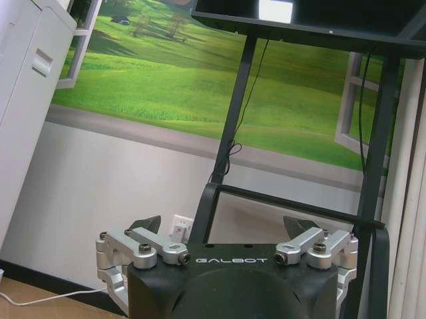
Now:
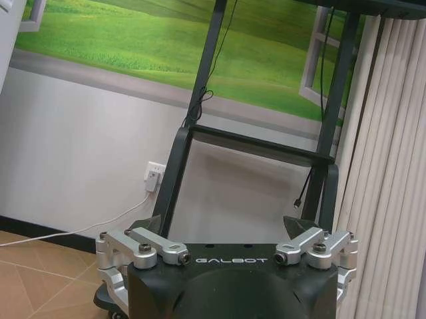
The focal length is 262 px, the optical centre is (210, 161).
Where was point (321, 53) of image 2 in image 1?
[358, 97]
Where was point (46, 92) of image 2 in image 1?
[77, 144]
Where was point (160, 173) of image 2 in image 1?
[187, 228]
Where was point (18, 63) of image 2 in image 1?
[53, 117]
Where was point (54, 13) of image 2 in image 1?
[89, 70]
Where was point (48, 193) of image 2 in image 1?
[74, 245]
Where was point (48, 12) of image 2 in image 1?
[84, 70]
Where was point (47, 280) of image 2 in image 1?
out of view
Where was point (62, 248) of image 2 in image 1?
[84, 307]
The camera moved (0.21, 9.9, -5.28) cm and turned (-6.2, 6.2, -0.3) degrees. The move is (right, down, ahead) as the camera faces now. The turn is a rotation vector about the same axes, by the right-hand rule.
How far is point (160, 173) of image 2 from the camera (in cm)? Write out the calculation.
Same point in image 1: (187, 228)
Lens distortion: small
Corrected for the turn = (187, 228) rotated by (6.2, -6.2, 0.3) degrees = (159, 199)
Shift in y = 199 - 173 = 26 px
Pixels from centre = 199 - 161 = 38 px
Depth = (focal length * move down - pixels from centre * move ahead) / shift = (262 * 9.9 - 38 * (-5.28)) / 26 = (2593.8 - (-200.64)) / 26 = 2794.44 / 26 = 107.5 cm
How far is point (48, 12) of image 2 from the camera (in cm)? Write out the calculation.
Same point in image 1: (84, 70)
Lens distortion: small
Corrected for the turn = (84, 70) rotated by (6.2, -6.2, 0.3) degrees = (40, 29)
Shift in y = 29 - 12 = 17 px
Pixels from centre = 29 - 161 = -132 px
Depth = (focal length * move down - pixels from centre * move ahead) / shift = (262 * 9.9 - (-132) * (-5.28)) / 17 = (2593.8 - 696.96) / 17 = 1896.84 / 17 = 111.6 cm
